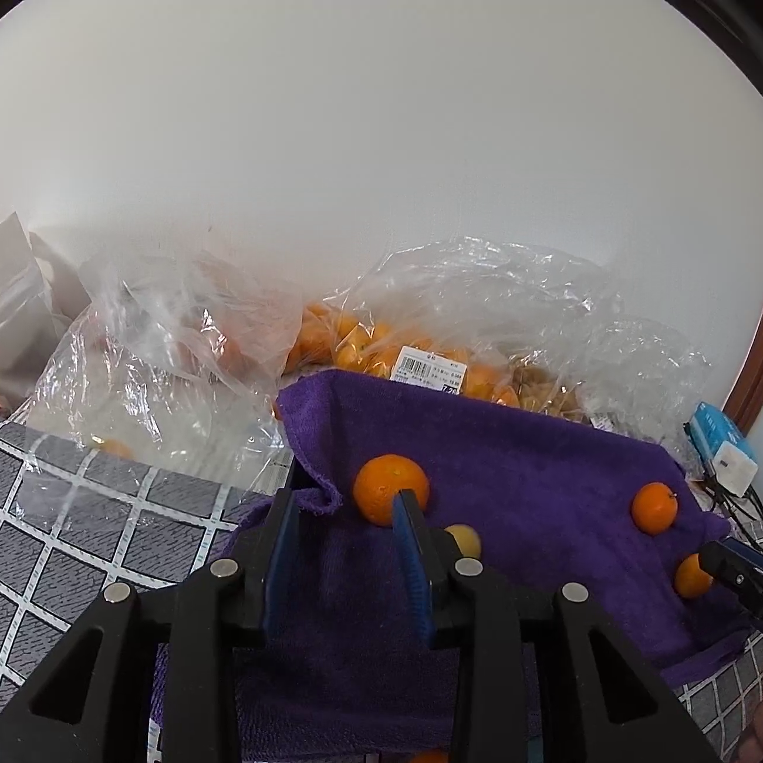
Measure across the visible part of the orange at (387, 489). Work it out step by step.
Physical size ≈ 3.9 cm
Edge pixels: (356, 503), (424, 473)
Apparent size = √((424 − 356)² + (503 − 473)²) = 74 px
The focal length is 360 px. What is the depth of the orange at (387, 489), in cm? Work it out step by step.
Depth = focal length × physical size ÷ apparent size = 360 × 3.9 ÷ 74 = 19.0 cm
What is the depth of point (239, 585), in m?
0.073
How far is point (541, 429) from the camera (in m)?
0.244
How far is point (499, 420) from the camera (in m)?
0.244
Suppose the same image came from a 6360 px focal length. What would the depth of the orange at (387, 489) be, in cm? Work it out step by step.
Depth = focal length × physical size ÷ apparent size = 6360 × 3.9 ÷ 74 = 335.2 cm
